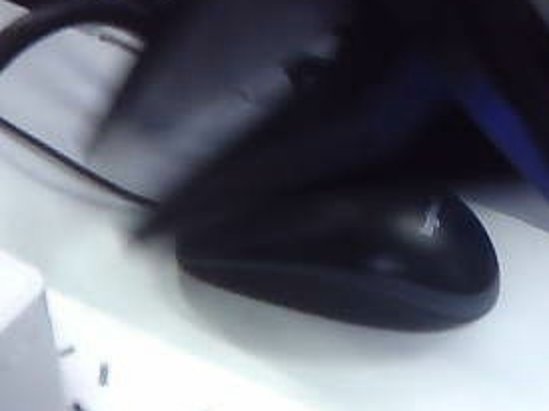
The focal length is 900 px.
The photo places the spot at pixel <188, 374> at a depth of 0.241 meters.
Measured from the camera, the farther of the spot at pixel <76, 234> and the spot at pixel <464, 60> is the spot at pixel <76, 234>.
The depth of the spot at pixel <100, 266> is 0.304 meters.
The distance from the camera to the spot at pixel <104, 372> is 0.239 meters.
